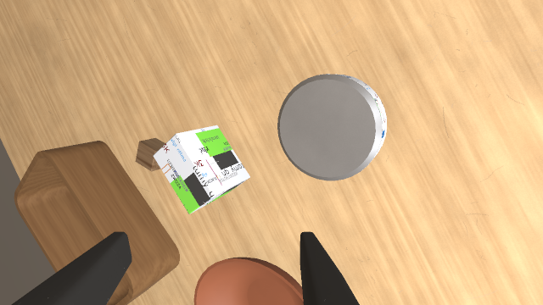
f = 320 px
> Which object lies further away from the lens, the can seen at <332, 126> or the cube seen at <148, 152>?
The cube.
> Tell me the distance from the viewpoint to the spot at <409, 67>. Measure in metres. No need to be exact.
Roughly 0.25 m.
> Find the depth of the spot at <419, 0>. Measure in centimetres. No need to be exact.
Roughly 24 cm.
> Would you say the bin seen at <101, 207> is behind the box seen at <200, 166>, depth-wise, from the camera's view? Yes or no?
Yes.
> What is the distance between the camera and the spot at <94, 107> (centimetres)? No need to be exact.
Roughly 42 cm.
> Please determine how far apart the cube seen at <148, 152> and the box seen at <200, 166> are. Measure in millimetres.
Roughly 103 mm.
